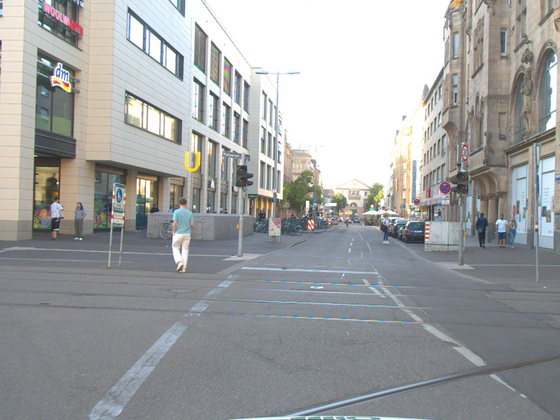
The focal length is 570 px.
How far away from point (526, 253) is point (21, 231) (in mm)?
22564

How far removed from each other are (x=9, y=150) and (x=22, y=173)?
105 centimetres

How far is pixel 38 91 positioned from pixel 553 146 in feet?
76.0

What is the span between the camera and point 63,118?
98.7 feet

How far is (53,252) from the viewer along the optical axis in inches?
829

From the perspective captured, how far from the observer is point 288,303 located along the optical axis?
10.5 meters

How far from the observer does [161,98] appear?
36359 millimetres

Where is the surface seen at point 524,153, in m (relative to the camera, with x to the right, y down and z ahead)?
(12.99, -2.85, 29.41)

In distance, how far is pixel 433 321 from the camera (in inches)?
352

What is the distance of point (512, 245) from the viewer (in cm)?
2846

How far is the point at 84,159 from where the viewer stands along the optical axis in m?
29.6

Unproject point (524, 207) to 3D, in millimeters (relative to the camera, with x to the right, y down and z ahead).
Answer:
(13144, -110, 29845)

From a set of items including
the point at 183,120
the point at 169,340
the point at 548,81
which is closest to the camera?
the point at 169,340

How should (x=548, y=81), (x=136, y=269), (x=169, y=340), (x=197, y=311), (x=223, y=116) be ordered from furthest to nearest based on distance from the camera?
(x=223, y=116) → (x=548, y=81) → (x=136, y=269) → (x=197, y=311) → (x=169, y=340)

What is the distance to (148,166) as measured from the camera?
3464cm

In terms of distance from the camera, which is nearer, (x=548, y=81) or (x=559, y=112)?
(x=559, y=112)

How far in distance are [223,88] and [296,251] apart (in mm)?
35125

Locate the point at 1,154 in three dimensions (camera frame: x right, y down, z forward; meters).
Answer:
(-11.72, -2.23, 24.35)

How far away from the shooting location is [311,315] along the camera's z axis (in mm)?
9279

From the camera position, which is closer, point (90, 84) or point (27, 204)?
point (27, 204)

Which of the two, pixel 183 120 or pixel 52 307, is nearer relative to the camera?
pixel 52 307

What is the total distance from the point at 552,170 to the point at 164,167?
917 inches

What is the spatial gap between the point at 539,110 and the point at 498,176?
564 cm
